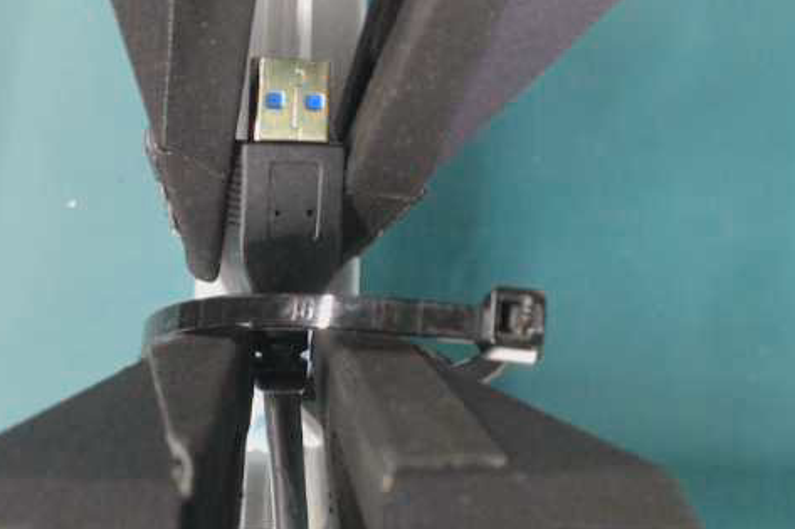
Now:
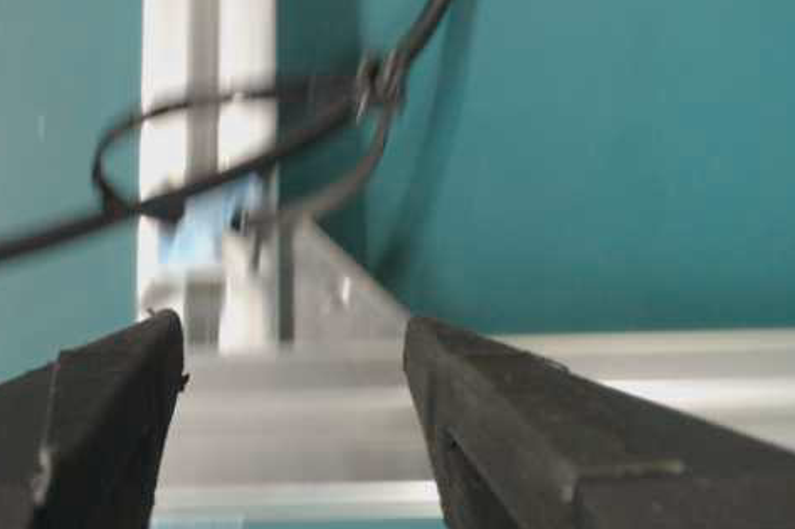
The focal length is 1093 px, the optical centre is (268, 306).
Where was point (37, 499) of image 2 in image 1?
on the gripper
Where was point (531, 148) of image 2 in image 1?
[636, 242]
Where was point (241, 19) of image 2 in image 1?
hidden
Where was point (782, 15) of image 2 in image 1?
out of view
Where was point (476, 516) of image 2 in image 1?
on the gripper
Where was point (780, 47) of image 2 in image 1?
out of view
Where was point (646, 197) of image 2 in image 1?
[765, 312]
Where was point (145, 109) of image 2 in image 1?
moved
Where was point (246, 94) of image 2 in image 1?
moved
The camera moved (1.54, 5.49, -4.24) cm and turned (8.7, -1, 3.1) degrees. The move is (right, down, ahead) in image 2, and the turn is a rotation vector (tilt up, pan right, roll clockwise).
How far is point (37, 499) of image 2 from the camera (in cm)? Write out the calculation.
In image 1: it moves with the camera, so can't triangulate
Depth ~ 7.9 cm
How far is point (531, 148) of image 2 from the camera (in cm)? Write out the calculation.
In image 1: (636, 242)
Lens distortion: small
With the camera's turn undone = (636, 242) rotated by (-8.7, 1, -3.1) degrees = (658, 388)
Parallax in y = 388 - 148 = 240 px
Pixels from centre = 388 - 306 = 82 px
Depth = (focal length * move down - pixels from centre * move ahead) / parallax = (1093 * 5.49 - 82 * (-4.24)) / 240 = (6000.57 - (-347.68)) / 240 = 6348.25 / 240 = 26.5 cm
